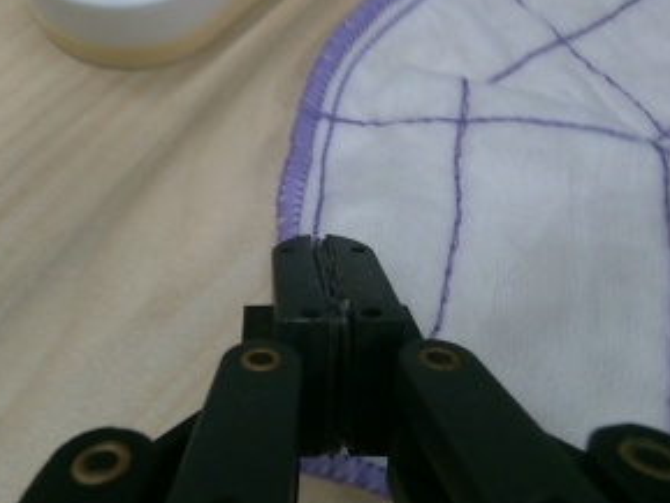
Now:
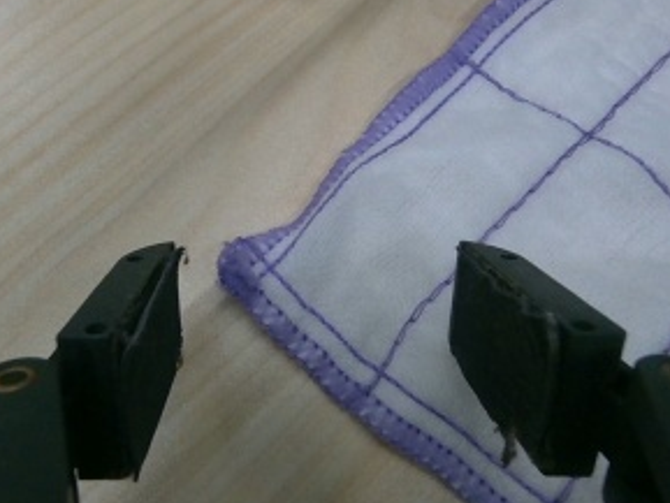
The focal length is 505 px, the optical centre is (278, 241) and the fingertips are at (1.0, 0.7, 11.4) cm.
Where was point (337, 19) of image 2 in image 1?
[186, 119]
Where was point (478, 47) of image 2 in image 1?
[324, 99]
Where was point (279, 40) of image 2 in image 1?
[130, 145]
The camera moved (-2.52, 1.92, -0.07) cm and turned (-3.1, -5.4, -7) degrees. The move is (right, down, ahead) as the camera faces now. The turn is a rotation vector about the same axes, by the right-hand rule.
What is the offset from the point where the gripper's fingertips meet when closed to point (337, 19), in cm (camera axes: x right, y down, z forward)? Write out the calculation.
Match in image 1: (186, 119)
Lens distortion: small
Corrected for the turn = (186, 119) rotated by (3.1, 5.4, 7) degrees = (251, 84)
Parallax in x = 251 - 337 = -86 px
Pixels from centre = 251 - 278 = -27 px
Depth = (focal length * move right - pixels from centre * move ahead) / parallax = (505 * (-2.52) - (-27) * (-0.07)) / (-86) = (-1272.6 - 1.89) / (-86) = -1274.49 / (-86) = 14.8 cm
Right of the camera = (x - centre x) * depth / focal length = (337 - 278) * 14.8 / 505 = 1.7 cm
Down from the camera = (y - centre y) * depth / focal length = (19 - 241) * 14.8 / 505 = -6.5 cm
From the fingertips = (right, down, depth) - fingertips = (1.7, -6.5, 14.8) - (1.0, 0.7, 11.4) = (0.7, -7.2, 3.4) cm
Between the fingers? no
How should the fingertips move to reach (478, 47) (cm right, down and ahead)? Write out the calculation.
Match in image 1: (324, 99)
Lens distortion: small
Corrected for the turn = (324, 99) rotated by (3.1, 5.4, 7) degrees = (393, 77)
Parallax in x = 393 - 478 = -85 px
Pixels from centre = 393 - 278 = 115 px
Depth = (focal length * move right - pixels from centre * move ahead) / parallax = (505 * (-2.52) - 115 * (-0.07)) / (-85) = (-1272.6 - (-8.05)) / (-85) = -1264.55 / (-85) = 14.9 cm
Right of the camera = (x - centre x) * depth / focal length = (478 - 278) * 14.9 / 505 = 5.9 cm
Down from the camera = (y - centre y) * depth / focal length = (47 - 241) * 14.9 / 505 = -5.7 cm
From the fingertips = (right, down, depth) - fingertips = (5.9, -5.7, 14.9) - (1.0, 0.7, 11.4) = (4.9, -6.4, 3.5) cm
Between the fingers? no
